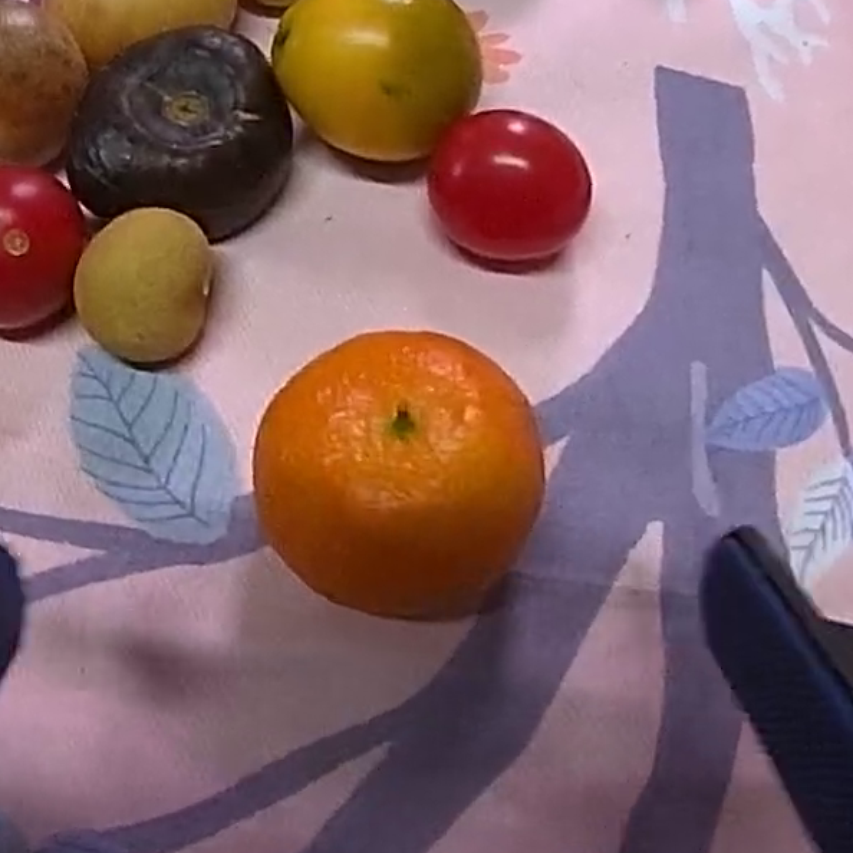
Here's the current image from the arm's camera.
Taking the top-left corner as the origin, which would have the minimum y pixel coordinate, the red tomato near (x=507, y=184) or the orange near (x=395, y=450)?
The red tomato
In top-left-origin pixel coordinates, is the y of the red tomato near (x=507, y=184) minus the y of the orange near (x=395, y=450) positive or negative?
Negative
